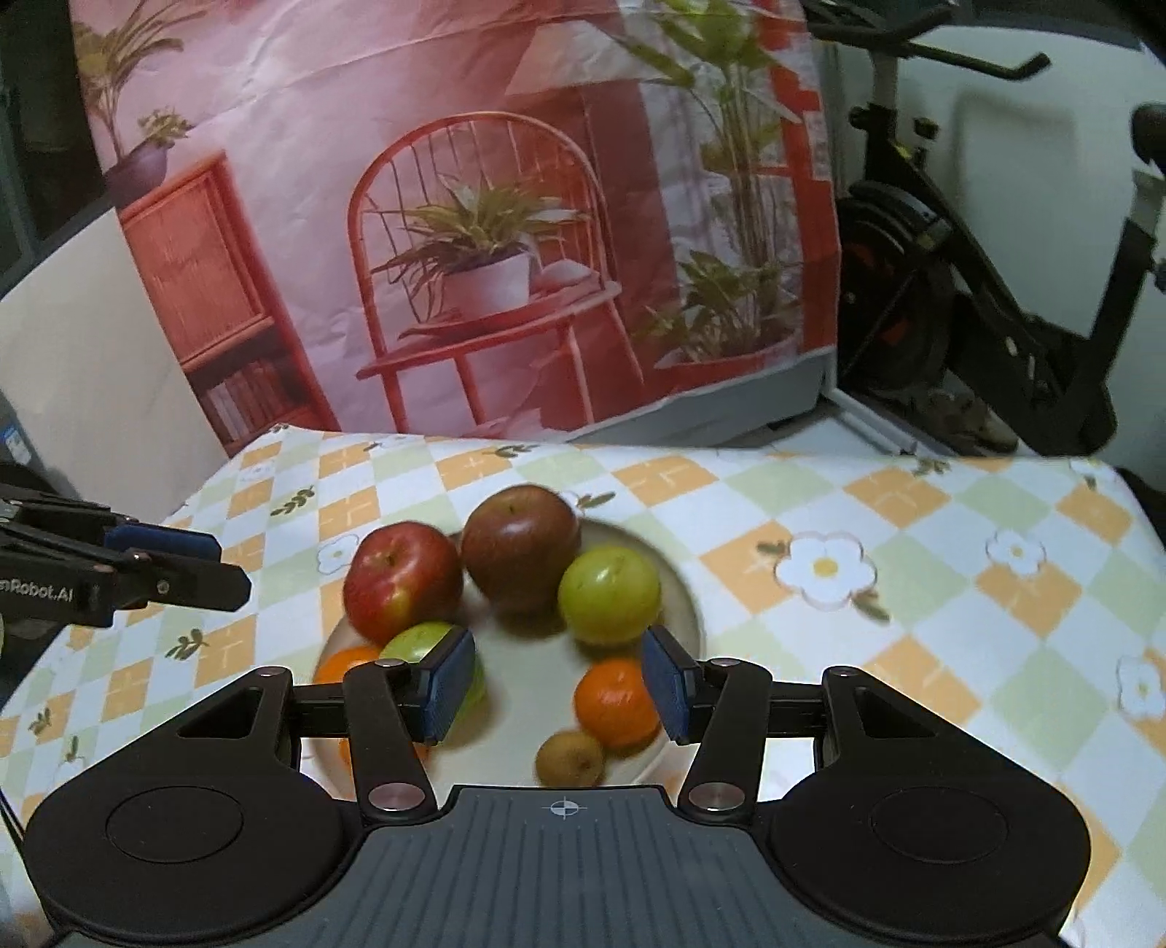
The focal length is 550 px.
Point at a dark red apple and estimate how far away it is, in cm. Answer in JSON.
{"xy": [522, 544], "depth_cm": 25.7}
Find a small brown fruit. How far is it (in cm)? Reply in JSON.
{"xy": [573, 759], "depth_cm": 19.2}
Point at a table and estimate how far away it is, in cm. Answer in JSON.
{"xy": [910, 620], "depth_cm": 22.3}
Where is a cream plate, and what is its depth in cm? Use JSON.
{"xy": [689, 601], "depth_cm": 24.0}
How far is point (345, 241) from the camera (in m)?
0.708
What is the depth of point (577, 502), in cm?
36.8
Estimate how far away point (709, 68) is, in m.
0.685
